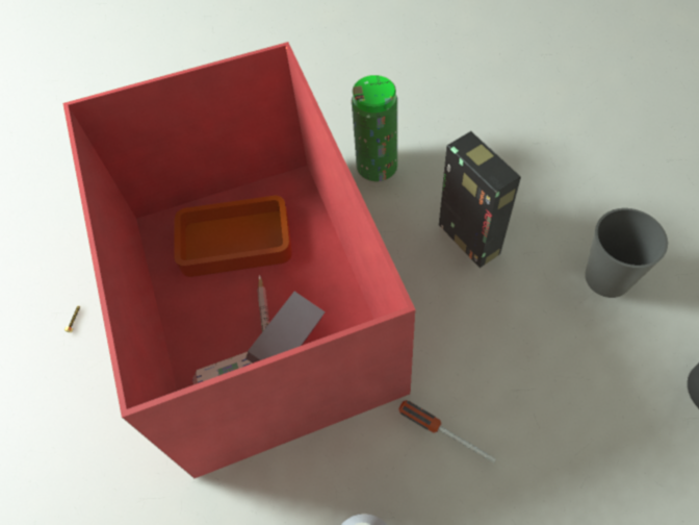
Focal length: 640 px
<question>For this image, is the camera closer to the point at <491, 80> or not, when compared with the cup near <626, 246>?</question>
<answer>nope</answer>
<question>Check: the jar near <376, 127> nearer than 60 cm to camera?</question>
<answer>nope</answer>
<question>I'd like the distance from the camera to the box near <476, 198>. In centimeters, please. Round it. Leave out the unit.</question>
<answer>74</answer>
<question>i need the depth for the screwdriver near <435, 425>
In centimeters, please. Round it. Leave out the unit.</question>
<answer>71</answer>
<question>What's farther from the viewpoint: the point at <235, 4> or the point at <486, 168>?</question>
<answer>point at <235, 4></answer>
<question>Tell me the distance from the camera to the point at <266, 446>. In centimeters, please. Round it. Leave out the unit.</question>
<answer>72</answer>
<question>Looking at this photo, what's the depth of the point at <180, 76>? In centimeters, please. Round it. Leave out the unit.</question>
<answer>74</answer>
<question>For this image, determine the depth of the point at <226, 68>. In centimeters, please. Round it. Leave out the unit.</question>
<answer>75</answer>
